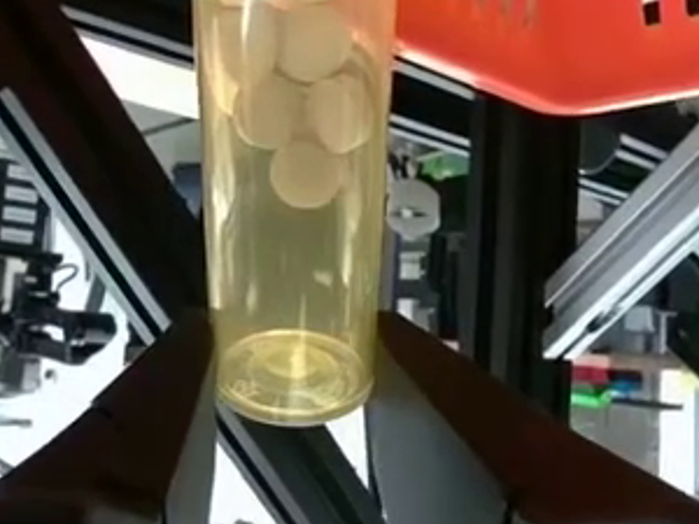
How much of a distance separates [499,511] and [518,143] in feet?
0.781

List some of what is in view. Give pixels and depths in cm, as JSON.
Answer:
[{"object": "yellowish pill bottle", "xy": [297, 159], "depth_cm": 10.0}]

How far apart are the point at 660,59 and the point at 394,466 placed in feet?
0.339

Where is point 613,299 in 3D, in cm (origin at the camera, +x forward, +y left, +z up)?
(28.0, -8.8, -1.2)

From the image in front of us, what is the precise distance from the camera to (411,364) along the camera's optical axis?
9.1cm

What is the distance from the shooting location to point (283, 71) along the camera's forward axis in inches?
3.70

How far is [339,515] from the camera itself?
0.728 feet

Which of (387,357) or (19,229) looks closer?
(387,357)

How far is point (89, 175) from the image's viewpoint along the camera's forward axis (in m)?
0.162

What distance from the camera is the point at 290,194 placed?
102mm

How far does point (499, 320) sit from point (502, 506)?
0.747 ft

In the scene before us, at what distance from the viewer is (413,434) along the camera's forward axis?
0.084 metres

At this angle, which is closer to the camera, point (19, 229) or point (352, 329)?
point (352, 329)

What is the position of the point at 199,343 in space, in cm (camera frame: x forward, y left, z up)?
(9.2, 1.9, -1.0)

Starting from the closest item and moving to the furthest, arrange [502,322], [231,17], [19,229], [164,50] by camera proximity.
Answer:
[231,17]
[164,50]
[502,322]
[19,229]

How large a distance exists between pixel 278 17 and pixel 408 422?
1.94 inches

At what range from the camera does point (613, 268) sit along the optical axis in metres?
0.277

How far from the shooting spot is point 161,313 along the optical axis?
0.578 ft
